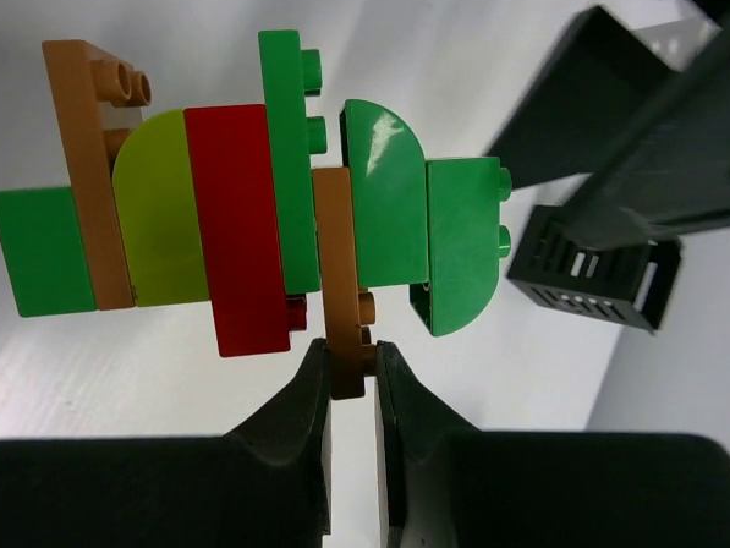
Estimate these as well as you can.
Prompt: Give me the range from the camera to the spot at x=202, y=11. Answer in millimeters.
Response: Approx. 224 millimeters.

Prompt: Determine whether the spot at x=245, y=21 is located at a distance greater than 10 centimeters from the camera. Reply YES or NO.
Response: YES.

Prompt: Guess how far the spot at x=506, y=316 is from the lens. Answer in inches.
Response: Approx. 17.3 inches.

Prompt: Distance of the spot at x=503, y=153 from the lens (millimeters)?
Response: Approx. 190 millimeters.

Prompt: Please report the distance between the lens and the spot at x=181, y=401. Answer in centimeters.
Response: Approx. 24.8 centimeters.

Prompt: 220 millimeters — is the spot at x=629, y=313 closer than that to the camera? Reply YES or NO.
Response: NO.

